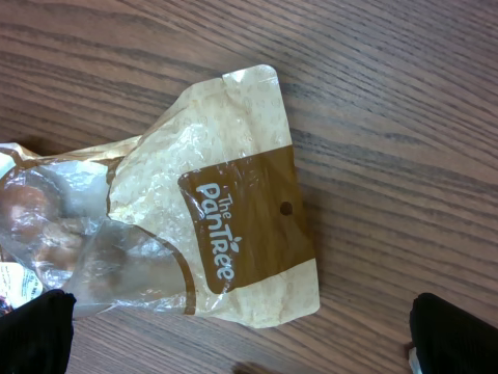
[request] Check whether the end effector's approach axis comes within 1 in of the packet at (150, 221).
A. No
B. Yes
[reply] A
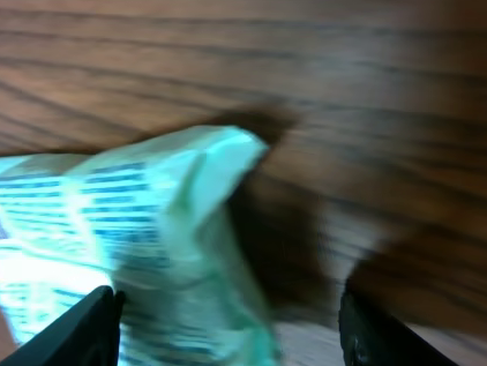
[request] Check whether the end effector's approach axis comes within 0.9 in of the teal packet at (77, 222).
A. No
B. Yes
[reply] A
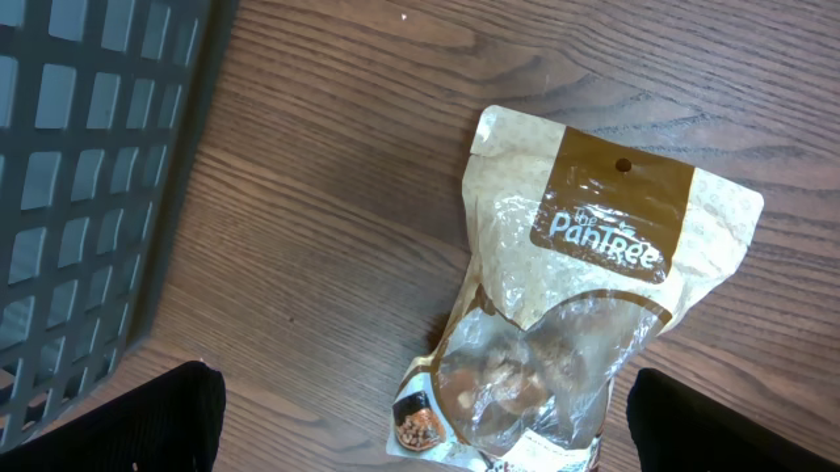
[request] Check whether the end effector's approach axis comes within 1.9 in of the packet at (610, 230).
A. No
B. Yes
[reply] A
